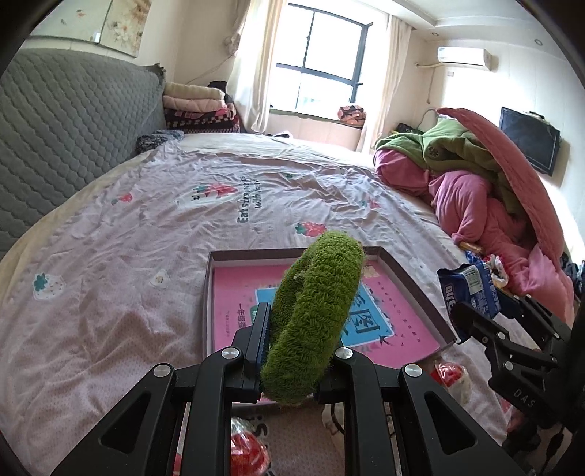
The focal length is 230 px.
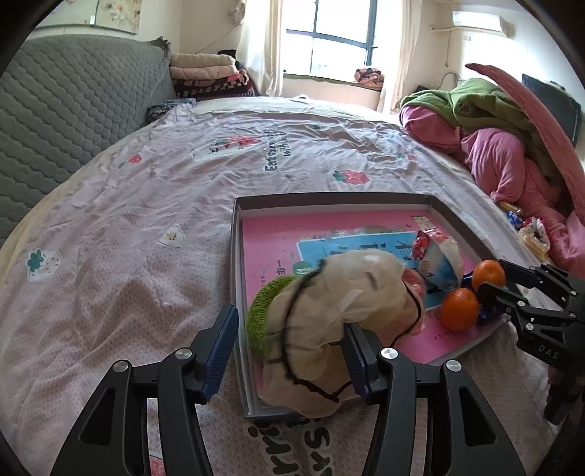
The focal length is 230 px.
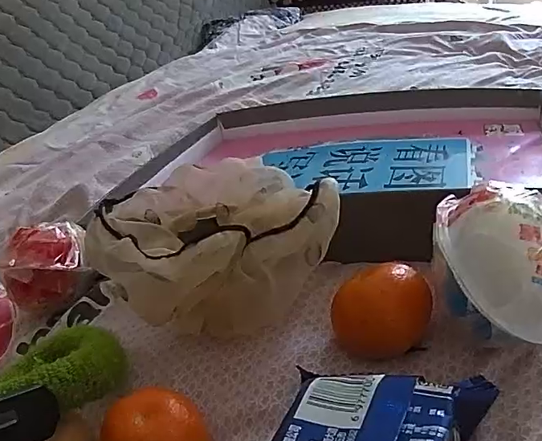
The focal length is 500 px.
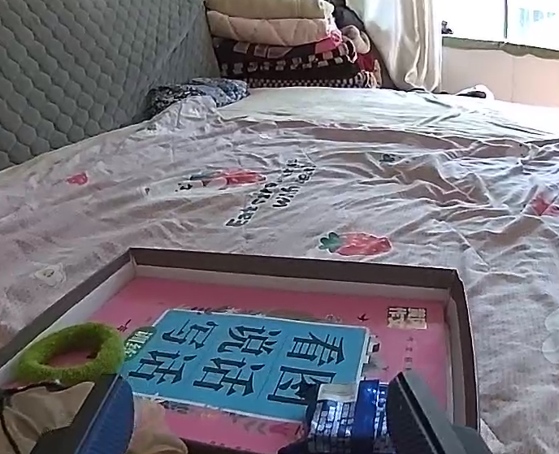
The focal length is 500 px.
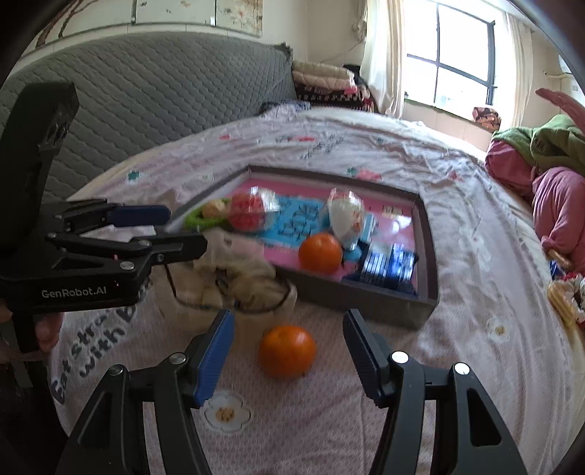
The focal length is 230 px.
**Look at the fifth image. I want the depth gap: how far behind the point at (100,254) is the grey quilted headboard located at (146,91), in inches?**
around 17.8 inches

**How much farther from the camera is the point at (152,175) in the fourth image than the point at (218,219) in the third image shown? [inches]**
20.8 inches

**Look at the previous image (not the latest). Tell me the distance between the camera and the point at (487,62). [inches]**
around 102.8 inches

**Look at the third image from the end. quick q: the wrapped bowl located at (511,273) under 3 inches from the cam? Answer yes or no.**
no

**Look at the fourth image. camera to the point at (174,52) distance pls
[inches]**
around 63.9 inches

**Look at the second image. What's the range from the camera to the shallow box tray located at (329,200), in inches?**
around 11.1 inches

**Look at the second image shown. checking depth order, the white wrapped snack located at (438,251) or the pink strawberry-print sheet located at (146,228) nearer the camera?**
the white wrapped snack

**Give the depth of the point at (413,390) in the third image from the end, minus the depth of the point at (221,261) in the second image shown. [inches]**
-3.4 inches

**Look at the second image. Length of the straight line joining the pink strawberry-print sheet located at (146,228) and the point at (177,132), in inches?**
around 17.8 inches

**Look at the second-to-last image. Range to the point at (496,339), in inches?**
around 13.8 inches

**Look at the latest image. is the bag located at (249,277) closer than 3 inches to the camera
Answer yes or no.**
no

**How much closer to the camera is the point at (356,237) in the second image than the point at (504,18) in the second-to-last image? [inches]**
108.6 inches

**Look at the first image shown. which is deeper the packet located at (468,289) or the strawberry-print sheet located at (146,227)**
the strawberry-print sheet

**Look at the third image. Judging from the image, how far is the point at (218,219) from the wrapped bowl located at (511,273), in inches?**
around 4.9 inches

